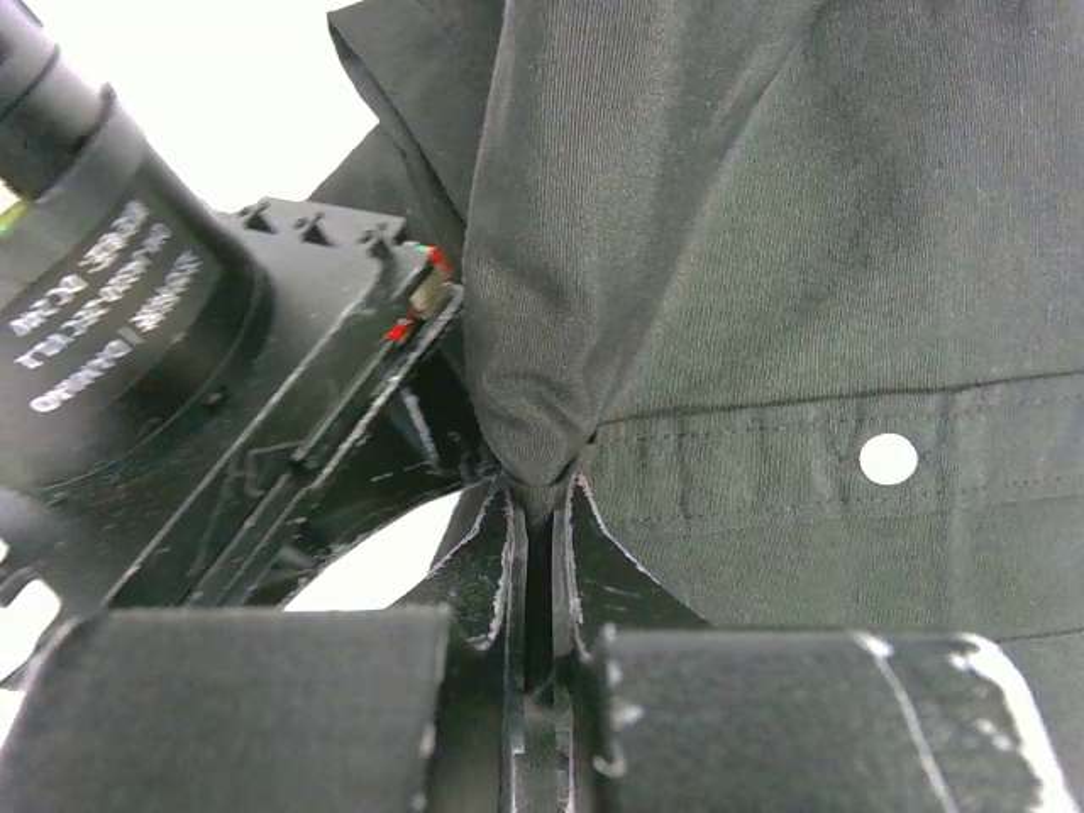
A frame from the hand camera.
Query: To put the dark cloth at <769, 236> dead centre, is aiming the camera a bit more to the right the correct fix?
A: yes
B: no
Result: A: yes
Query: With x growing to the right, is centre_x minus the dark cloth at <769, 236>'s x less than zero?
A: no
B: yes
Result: B: yes
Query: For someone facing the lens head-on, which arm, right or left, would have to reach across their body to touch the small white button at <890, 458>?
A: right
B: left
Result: A: right
